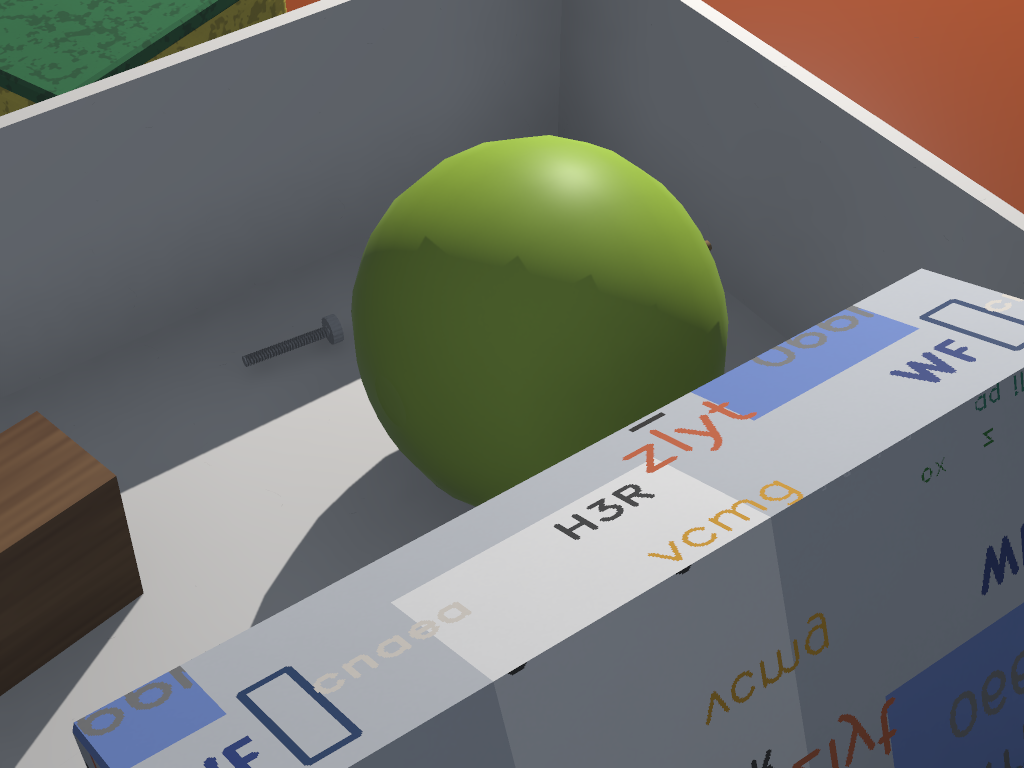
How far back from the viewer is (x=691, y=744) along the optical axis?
0.852ft

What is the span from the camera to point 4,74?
1.446 feet

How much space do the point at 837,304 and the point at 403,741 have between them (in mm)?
205

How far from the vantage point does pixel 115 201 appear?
0.391 metres

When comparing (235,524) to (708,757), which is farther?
(235,524)

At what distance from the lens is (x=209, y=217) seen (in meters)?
0.411

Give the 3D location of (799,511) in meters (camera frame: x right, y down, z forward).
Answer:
(0.044, 0.020, 0.258)

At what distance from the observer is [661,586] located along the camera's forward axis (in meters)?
0.246

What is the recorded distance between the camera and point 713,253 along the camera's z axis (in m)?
0.432

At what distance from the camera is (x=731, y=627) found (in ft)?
0.844

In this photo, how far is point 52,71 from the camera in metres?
0.441

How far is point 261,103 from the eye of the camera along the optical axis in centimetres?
40.1

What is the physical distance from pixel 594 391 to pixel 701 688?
0.270 feet

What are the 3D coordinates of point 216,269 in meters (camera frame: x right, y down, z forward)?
(-0.074, -0.029, 0.423)

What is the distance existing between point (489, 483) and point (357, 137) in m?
0.124

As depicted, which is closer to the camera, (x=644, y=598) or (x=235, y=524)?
(x=644, y=598)

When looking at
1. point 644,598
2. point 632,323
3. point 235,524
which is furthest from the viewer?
point 235,524

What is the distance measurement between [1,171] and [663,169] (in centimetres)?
16.5

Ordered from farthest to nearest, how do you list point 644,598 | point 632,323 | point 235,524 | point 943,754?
point 235,524 → point 632,323 → point 943,754 → point 644,598

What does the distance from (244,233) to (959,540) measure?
0.683 feet

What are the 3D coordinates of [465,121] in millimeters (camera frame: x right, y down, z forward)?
(-12, -69, 446)

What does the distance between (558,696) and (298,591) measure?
132 mm

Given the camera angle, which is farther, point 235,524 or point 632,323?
point 235,524
